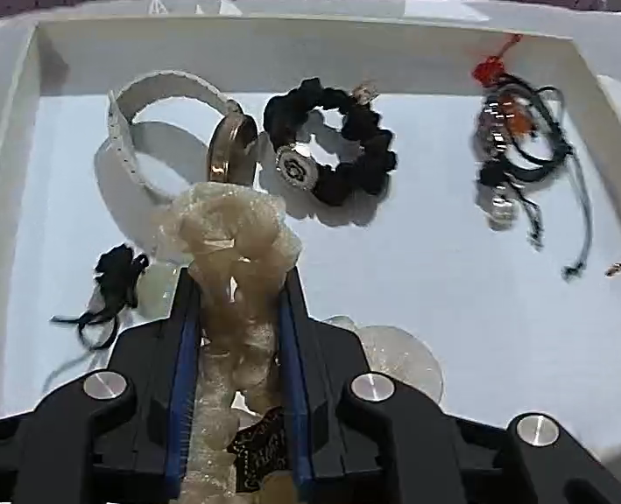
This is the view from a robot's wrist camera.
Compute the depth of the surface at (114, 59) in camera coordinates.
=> Measured from the camera, the surface at (114, 59) is 25.3 centimetres away.
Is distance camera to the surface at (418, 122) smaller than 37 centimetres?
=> yes
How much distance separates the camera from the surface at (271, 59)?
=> From the look of it, the surface at (271, 59) is 26.7 centimetres from the camera.
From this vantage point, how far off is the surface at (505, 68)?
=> The range from the camera to the surface at (505, 68) is 30.3 centimetres.
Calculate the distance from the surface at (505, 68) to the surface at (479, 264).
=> Going straight from the surface at (505, 68) to the surface at (479, 264) covers 13.3 centimetres.
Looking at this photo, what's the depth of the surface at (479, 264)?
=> Seen from the camera, the surface at (479, 264) lies at a depth of 25.1 centimetres.
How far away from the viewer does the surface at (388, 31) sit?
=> The estimated depth of the surface at (388, 31) from the camera is 27.4 centimetres.
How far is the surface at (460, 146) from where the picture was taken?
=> From the viewpoint of this photo, the surface at (460, 146) is 28.2 centimetres away.
